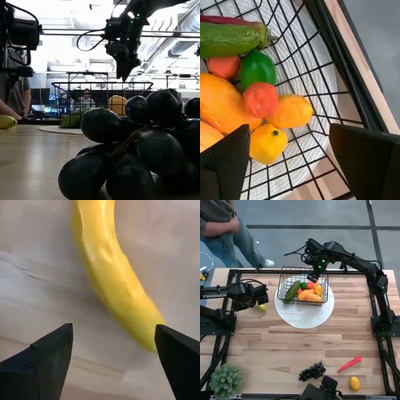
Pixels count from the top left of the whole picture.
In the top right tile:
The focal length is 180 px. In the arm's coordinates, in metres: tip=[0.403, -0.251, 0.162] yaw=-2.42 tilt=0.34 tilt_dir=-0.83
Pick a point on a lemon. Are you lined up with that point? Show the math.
Lemon: at (267, 143)
Where the gripper would land: (283, 113)
Offset right in the image ~ -0.019 m
Offset up in the image ~ -0.034 m
Image right, in the arm's axes = (cos(yaw), sin(yaw)) = (cos(-2.42), sin(-2.42)) = (-0.751, -0.661)
Image up, in the arm's axes = (-sin(yaw), cos(yaw)) = (0.661, -0.751)
Move = offset right * image right + offset up * image up = -0.019 * (-0.751, -0.661) + (-0.034) * (0.661, -0.751) = (-0.008, 0.038) m
Goal = tip + move = (0.403, -0.251) + (-0.008, 0.038) = (0.395, -0.213) m
Length of the move = sqrt((-0.008)**2 + 0.038**2) = 0.039 m
Lined up (within 0.02 m)? 0.039 >= 0.02, so no
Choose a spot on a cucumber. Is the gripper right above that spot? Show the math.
Cucumber: at (201, 38)
Where the gripper would land: (283, 113)
Offset right in the image ~ -0.096 m
Offset up in the image ~ 0.088 m
Image right, in the arm's axes = (cos(yaw), sin(yaw)) = (cos(-2.42), sin(-2.42)) = (-0.751, -0.661)
Image up, in the arm's axes = (-sin(yaw), cos(yaw)) = (0.661, -0.751)
Move = offset right * image right + offset up * image up = -0.096 * (-0.751, -0.661) + 0.088 * (0.661, -0.751) = (0.130, -0.003) m
Goal = tip + move = (0.403, -0.251) + (0.130, -0.003) = (0.533, -0.254) m
Length of the move = sqrt(0.130**2 + (-0.003)**2) = 0.130 m
Lined up (within 0.02 m)? 0.130 >= 0.02, so no
